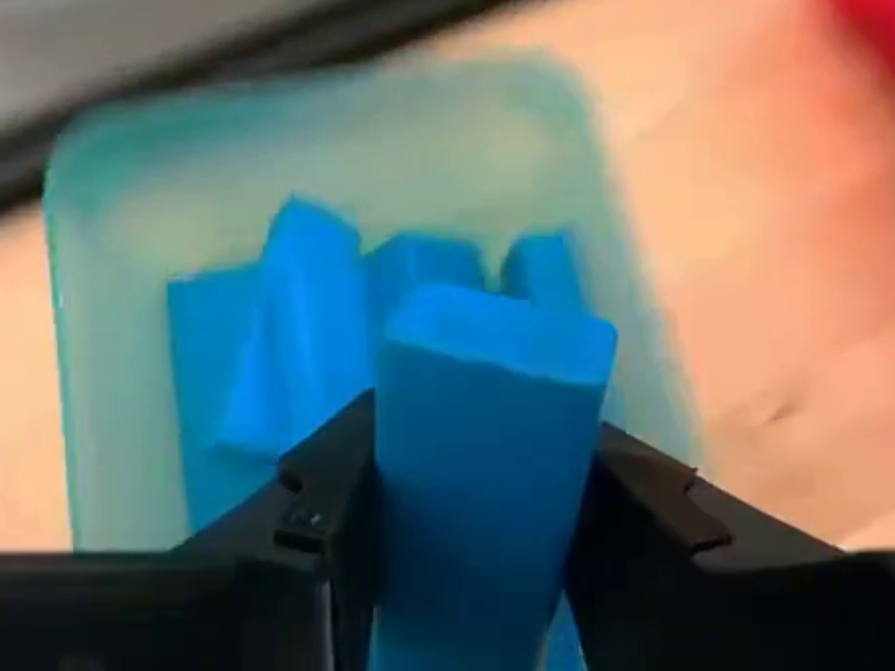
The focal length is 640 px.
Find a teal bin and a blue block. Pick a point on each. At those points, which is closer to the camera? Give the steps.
Teal bin: pixel (441, 149), depth ≈ 22.1 cm
Blue block: pixel (494, 366), depth ≈ 6.8 cm
Depths: 6.8 < 22.1
Answer: blue block
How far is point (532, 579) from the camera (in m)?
0.079
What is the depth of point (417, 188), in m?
0.217
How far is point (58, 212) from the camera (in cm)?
20.6
